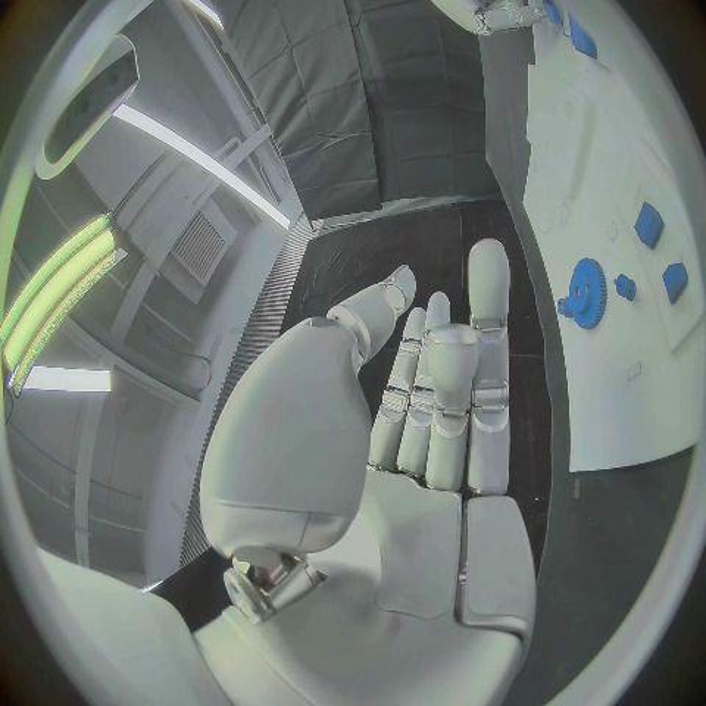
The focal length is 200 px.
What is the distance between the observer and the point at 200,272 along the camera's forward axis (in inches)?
50.14

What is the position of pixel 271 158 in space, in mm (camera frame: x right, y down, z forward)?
(-1102, -2052, 1985)

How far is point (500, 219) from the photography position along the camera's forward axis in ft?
2.67

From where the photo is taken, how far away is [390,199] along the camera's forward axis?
1.19m

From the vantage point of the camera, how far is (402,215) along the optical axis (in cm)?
109.6

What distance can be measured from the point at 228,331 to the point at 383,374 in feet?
3.73

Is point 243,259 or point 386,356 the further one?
point 243,259

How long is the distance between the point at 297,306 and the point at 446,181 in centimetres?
110.7

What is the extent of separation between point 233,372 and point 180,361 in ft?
2.18

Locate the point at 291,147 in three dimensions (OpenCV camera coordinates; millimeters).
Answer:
(-398, -1031, 951)

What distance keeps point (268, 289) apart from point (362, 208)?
79.3 cm

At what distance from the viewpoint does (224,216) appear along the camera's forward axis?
4.715 ft

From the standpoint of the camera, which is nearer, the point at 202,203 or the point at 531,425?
the point at 531,425

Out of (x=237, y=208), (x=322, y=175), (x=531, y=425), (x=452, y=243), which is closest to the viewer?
(x=531, y=425)

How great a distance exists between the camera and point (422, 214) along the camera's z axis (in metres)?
1.04

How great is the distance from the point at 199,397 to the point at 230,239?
3.774 ft

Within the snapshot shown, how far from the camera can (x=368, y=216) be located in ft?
4.07

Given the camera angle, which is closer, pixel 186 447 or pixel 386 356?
pixel 386 356

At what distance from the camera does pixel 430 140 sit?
2.765ft

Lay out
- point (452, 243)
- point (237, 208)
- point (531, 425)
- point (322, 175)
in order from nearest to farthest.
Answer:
point (531, 425) < point (452, 243) < point (322, 175) < point (237, 208)

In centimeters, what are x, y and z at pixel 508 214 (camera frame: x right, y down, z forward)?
(82.8, -61.6, 79.9)

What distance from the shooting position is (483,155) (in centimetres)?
79.8

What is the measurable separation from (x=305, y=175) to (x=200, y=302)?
1.14 meters
